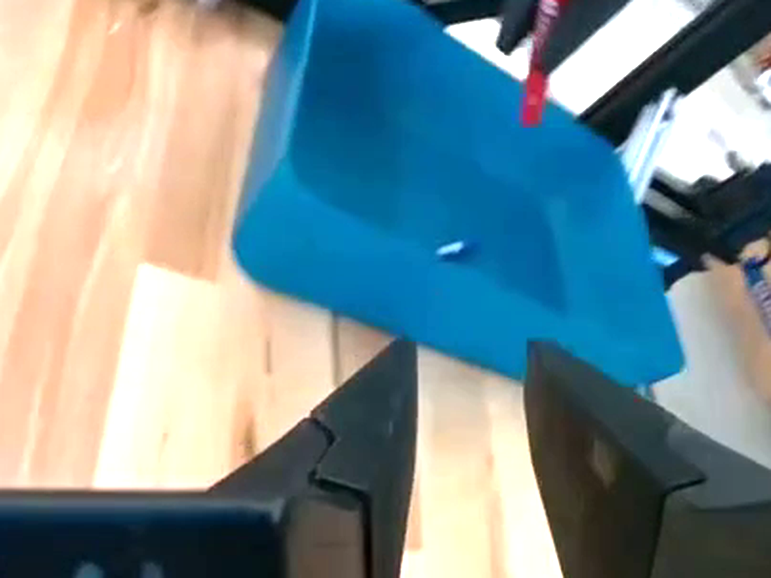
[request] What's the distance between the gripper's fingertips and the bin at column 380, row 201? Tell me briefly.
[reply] About 0.26 m straight-line.
